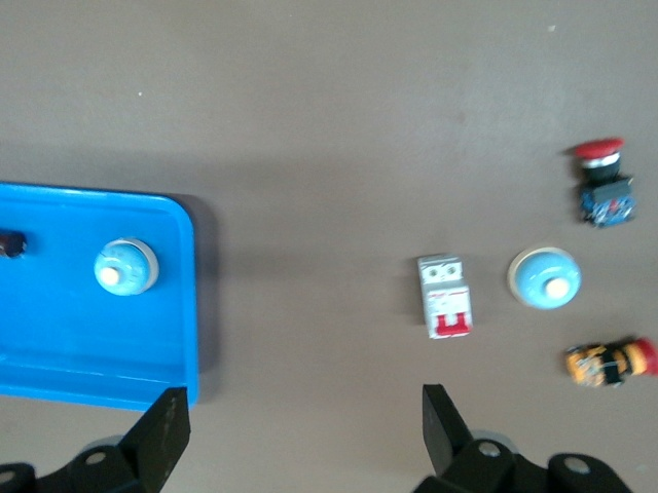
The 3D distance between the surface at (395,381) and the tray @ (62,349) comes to 0.419 metres.
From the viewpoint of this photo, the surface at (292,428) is 0.499 metres away.
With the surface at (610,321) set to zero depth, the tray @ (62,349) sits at 0.079 metres.
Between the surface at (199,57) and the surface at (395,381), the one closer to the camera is the surface at (199,57).
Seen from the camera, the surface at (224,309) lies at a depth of 0.466 metres.
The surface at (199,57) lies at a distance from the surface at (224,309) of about 0.274 metres.
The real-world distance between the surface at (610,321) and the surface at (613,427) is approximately 0.133 metres.
